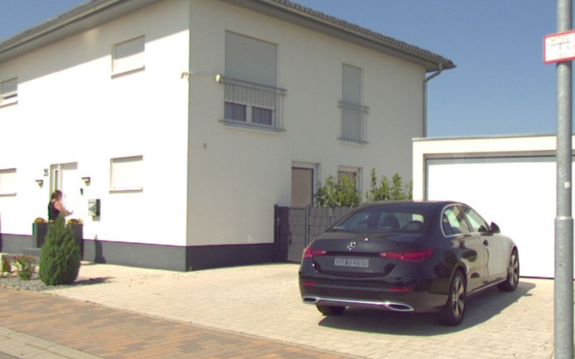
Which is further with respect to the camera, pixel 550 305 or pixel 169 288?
pixel 169 288

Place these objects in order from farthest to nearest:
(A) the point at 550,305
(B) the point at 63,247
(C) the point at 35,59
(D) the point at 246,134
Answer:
(C) the point at 35,59 > (D) the point at 246,134 > (B) the point at 63,247 > (A) the point at 550,305

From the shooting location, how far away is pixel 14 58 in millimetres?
19082

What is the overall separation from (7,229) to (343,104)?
1067 cm

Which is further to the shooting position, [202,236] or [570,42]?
[202,236]

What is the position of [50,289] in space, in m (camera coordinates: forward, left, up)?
(11.30, 4.16, -1.88)

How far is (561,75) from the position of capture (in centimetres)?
441

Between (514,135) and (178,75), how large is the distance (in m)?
6.65

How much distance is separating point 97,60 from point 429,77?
9.60 metres

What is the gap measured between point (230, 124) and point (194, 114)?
3.57ft

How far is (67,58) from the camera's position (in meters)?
16.8

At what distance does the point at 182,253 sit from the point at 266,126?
356 centimetres

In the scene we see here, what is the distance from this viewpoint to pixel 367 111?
1730cm

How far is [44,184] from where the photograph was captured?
1754 cm

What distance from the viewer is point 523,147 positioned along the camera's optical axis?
36.2 feet

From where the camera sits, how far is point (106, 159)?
1523cm

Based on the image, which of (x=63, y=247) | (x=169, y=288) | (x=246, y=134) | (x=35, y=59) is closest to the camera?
(x=169, y=288)

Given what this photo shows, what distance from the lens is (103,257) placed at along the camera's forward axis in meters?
15.2

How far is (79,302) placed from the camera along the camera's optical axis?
31.5ft

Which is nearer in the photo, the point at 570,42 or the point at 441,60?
the point at 570,42

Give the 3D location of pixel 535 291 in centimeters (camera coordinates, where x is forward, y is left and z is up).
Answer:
(947, -379, -166)

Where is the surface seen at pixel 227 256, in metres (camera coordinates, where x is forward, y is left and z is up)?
(13.75, 1.30, -1.62)

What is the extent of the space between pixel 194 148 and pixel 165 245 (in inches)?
82.2
